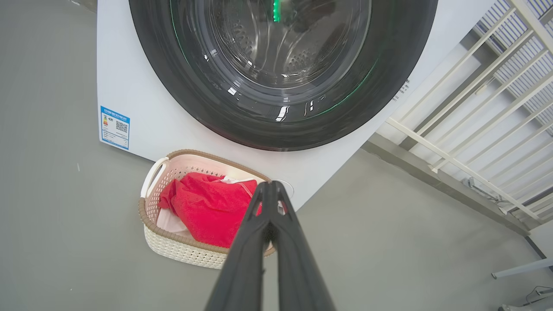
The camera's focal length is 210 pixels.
Which is nearest the camera out of the spot at pixel column 86, row 233 and the spot at pixel column 478, row 210? The spot at pixel column 86, row 233
Depth estimate for the spot at pixel column 365, row 293, please. A rough figure will do. 57 centimetres
Which is further into the scene, the spot at pixel column 51, row 145 or the spot at pixel column 422, row 129? The spot at pixel column 422, row 129
Work out how far the spot at pixel column 94, row 283 is from the camera's viewpoint. A rough figure will do. 33 centimetres
Kindly provide the distance between the spot at pixel column 94, row 283 and the spot at pixel column 86, row 233. A rough figure will do. 10 centimetres
Please tell me the depth of the spot at pixel column 185, row 230 as seen from the camera. A rough figure will do. 44 centimetres
